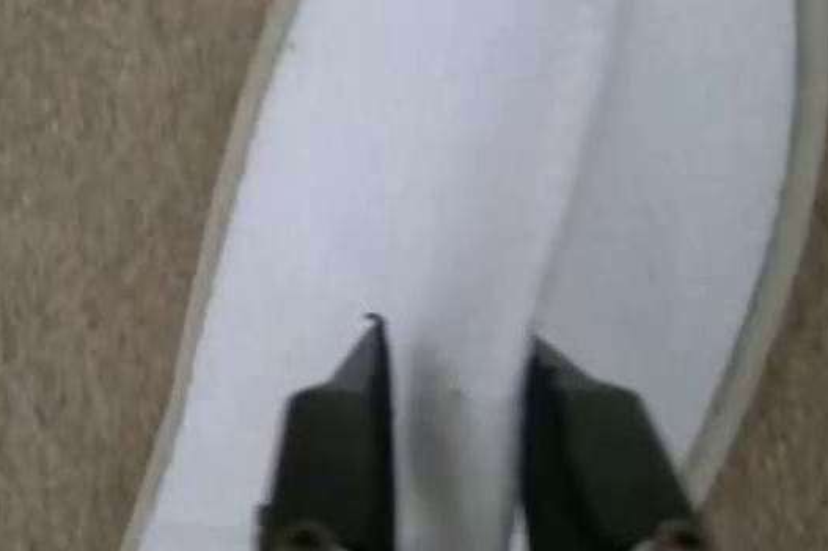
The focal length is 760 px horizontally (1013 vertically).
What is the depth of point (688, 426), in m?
0.156
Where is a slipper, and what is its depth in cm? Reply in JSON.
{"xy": [534, 107], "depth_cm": 13.7}
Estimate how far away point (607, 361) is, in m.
0.152
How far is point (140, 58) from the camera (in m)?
0.180
